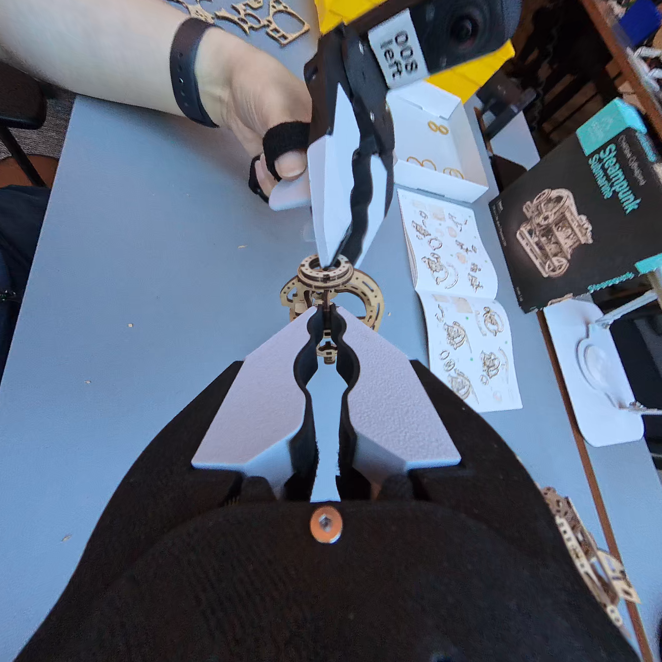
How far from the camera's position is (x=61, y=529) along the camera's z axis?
0.557 ft

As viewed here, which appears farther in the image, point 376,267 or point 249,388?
point 376,267

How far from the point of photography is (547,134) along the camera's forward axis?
2.62 metres

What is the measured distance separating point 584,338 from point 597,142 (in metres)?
0.28

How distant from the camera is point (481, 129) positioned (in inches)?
21.17

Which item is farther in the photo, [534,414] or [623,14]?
[623,14]

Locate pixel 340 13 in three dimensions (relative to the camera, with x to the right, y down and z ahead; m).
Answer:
(0.012, -0.418, 0.366)

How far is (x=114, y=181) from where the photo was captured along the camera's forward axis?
243 mm

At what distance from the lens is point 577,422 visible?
0.39 meters

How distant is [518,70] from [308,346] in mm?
3566

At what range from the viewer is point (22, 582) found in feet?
0.52

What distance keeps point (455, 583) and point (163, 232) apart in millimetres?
293

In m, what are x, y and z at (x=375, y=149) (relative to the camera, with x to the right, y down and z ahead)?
(0.031, -0.127, 0.193)

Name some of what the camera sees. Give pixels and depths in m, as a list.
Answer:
- hooped sub-assembly (362, 293): 0.155 m

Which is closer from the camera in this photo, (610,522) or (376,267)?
(376,267)

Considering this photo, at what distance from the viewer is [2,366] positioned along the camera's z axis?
21.4cm

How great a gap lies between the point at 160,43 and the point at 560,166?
457 mm

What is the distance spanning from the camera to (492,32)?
153 millimetres
